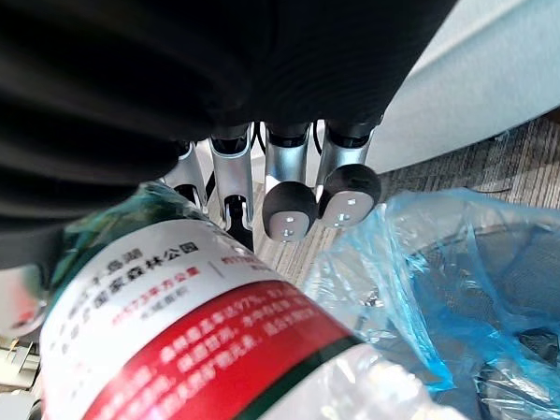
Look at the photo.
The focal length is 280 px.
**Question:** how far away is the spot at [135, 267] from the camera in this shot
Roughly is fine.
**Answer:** 7 centimeters

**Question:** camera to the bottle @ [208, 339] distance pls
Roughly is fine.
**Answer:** 6 centimeters

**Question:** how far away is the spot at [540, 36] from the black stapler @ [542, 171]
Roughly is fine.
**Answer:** Black stapler not found

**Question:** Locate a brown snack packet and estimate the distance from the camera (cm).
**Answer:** Not in the image

